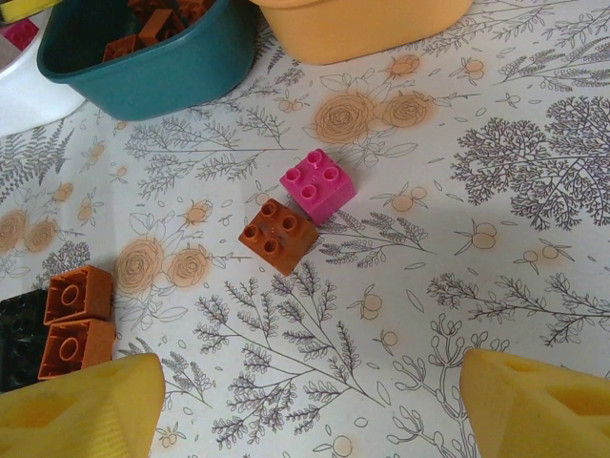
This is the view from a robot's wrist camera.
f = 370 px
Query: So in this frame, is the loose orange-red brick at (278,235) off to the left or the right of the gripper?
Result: Left.
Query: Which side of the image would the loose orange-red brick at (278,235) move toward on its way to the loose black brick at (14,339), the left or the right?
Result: Left.
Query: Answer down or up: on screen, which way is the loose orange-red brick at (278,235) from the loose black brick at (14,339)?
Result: Up.
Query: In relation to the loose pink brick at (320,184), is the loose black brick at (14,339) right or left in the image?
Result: Left.
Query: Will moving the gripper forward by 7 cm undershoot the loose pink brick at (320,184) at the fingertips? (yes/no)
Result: Yes.
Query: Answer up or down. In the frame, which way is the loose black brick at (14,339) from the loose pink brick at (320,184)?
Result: Down.
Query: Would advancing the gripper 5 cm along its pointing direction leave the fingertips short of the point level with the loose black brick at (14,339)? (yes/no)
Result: Yes.
